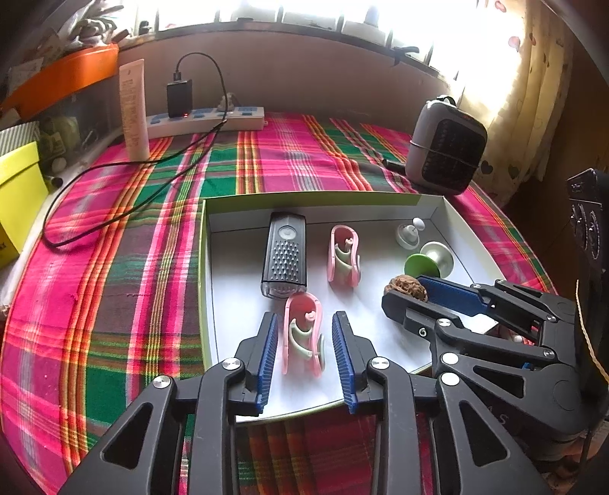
The horizontal direction the black remote at (284,256) must move in the image to reach the plaid cloth at (114,243) is left.
In the image, the plaid cloth at (114,243) is, relative to the pink clip at (303,333), on the left.
The black remote at (284,256) is the target; the vertical direction the pink clip at (303,333) needs to travel in the image is up.
the on-screen vertical direction for getting the plaid cloth at (114,243) to the pink clip at (303,333) is down
